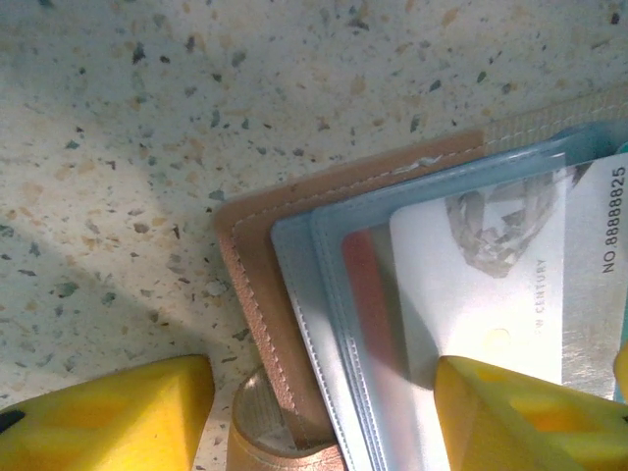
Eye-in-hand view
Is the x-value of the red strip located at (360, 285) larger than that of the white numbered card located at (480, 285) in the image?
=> no
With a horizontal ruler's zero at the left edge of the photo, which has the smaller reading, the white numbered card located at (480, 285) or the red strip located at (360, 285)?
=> the red strip
